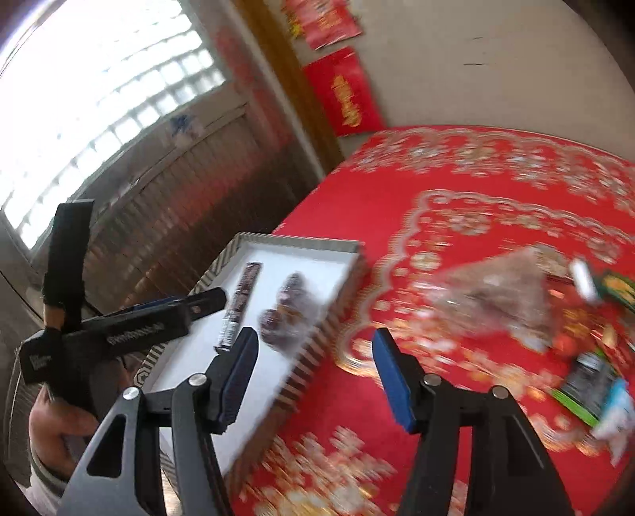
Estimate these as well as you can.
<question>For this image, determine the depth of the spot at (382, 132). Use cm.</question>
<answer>55.6cm</answer>
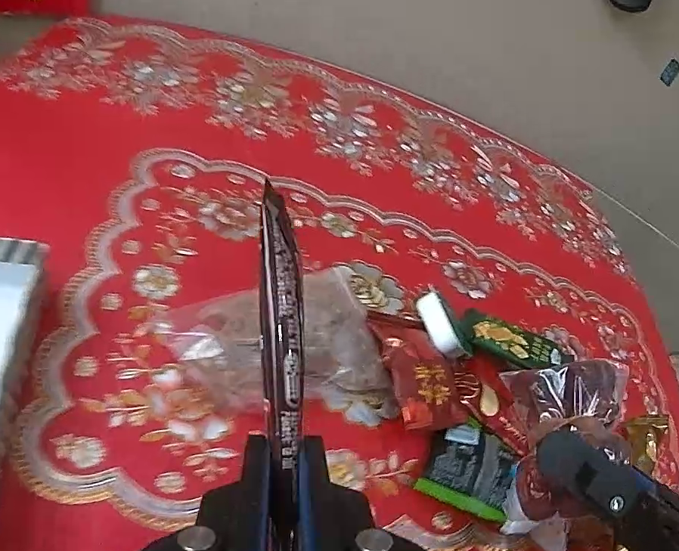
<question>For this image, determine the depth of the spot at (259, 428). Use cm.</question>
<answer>23.2cm</answer>
